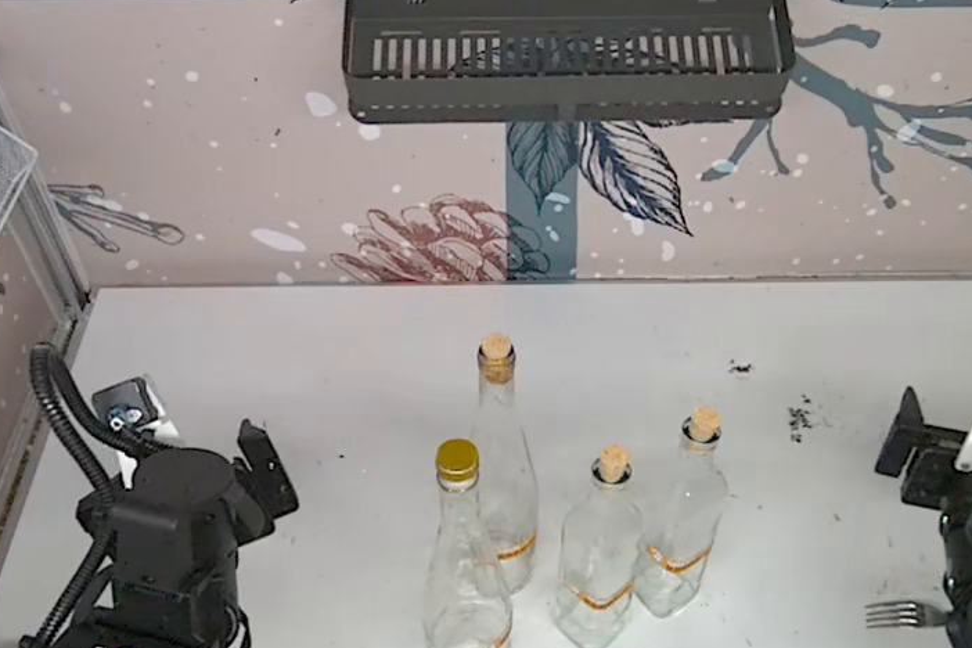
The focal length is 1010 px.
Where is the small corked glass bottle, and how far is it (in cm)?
(594, 597), 85.0 cm
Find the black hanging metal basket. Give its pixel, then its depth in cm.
(418, 47), 95.2 cm
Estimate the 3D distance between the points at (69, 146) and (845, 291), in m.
0.918
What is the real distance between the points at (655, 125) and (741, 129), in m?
0.096
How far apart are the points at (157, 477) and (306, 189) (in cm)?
65.7
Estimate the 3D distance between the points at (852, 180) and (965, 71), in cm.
16.4
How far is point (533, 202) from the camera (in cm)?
119.8
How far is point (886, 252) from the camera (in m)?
1.239
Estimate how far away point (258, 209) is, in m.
1.204
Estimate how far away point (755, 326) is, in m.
1.217
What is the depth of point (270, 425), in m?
1.105
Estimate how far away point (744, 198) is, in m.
1.195
